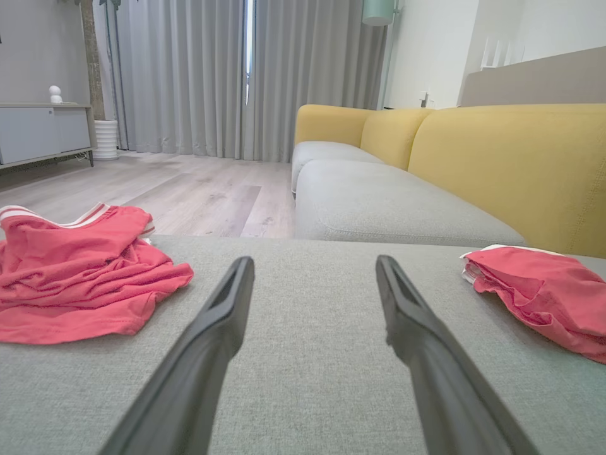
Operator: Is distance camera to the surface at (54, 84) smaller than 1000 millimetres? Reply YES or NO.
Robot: NO
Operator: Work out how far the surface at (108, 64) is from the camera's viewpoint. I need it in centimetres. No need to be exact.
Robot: Around 341 centimetres.
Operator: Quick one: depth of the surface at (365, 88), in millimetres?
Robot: 3610 millimetres.
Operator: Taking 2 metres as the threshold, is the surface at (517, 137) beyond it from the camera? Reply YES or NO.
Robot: NO
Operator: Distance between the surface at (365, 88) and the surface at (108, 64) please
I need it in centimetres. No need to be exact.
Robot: Just about 284 centimetres.
